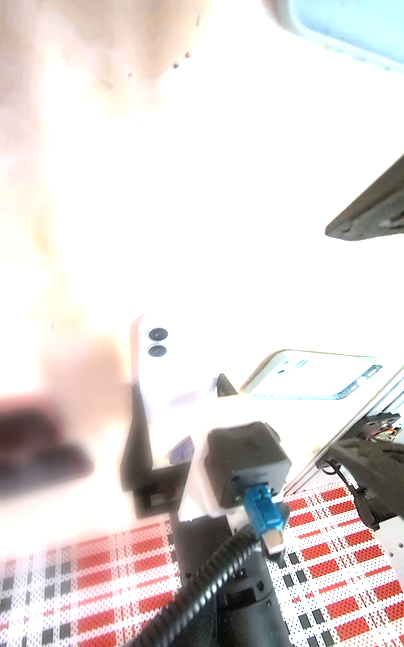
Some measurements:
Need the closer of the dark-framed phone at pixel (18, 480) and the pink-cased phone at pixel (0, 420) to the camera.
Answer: The pink-cased phone
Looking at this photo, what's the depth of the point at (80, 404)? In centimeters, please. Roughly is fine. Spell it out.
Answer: Twenty-five centimetres
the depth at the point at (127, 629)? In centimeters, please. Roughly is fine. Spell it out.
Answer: Fifty-two centimetres
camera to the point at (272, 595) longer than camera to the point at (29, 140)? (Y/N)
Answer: Y
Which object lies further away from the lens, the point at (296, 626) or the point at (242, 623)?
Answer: The point at (296, 626)
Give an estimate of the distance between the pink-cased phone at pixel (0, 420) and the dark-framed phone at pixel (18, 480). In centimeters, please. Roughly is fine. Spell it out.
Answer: Thirteen centimetres
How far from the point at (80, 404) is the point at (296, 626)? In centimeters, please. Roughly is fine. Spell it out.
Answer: Sixty-nine centimetres
